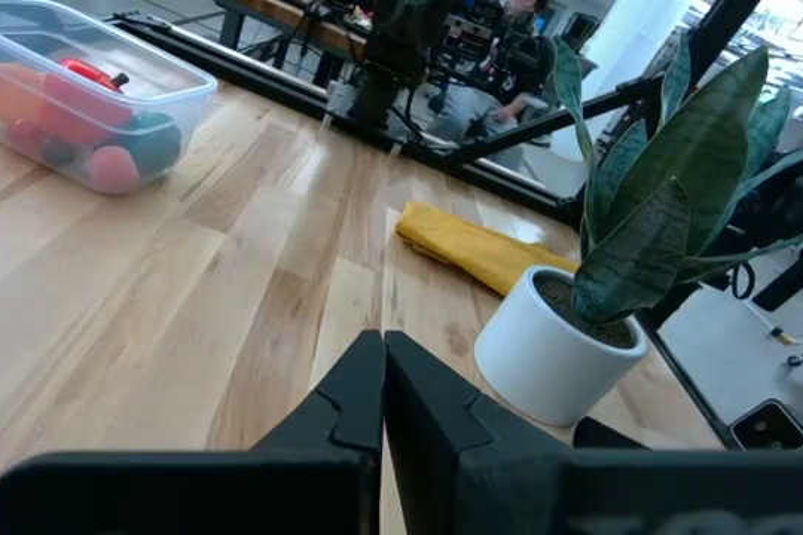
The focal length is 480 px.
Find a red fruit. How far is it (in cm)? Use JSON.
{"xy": [113, 173], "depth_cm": 33.7}
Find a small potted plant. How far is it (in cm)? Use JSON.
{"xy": [562, 341], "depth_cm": 30.7}
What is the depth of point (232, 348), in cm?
27.9
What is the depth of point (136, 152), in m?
0.338
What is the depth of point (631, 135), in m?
0.320
